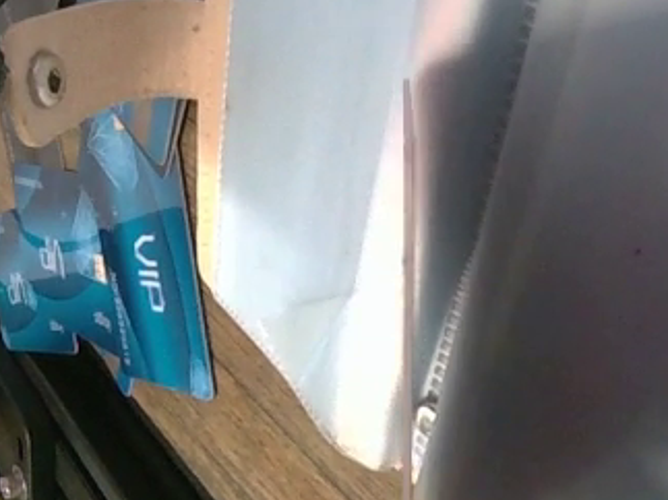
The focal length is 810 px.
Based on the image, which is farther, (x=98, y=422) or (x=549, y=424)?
(x=98, y=422)

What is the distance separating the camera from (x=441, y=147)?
114 mm

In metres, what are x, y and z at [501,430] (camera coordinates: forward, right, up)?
(0.115, 0.024, -0.026)

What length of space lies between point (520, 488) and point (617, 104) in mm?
57

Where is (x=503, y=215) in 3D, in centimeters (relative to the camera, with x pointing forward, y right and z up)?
(10.8, 2.3, 0.5)

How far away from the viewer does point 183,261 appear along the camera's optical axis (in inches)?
7.90

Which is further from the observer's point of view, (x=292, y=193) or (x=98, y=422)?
(x=98, y=422)

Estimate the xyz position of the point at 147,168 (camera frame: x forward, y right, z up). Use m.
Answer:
(0.207, -0.046, 0.020)

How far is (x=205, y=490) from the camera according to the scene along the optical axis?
0.236m

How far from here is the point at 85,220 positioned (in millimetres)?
248

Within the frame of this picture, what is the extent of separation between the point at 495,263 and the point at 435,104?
2.4 cm

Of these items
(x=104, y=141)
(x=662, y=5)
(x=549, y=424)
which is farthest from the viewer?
(x=104, y=141)

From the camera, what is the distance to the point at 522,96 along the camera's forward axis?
10.1 centimetres

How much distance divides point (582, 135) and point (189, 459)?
0.527 feet

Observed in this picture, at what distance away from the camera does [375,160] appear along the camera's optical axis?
124mm

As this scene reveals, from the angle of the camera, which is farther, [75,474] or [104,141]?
[75,474]

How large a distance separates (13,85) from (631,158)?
0.352 ft

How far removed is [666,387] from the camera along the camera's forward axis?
0.092 metres

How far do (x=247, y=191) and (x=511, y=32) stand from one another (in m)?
0.069

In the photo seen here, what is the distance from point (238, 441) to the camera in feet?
0.644

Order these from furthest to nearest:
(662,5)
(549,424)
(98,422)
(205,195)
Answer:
(98,422) > (205,195) > (549,424) > (662,5)

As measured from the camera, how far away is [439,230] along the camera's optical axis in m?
0.118
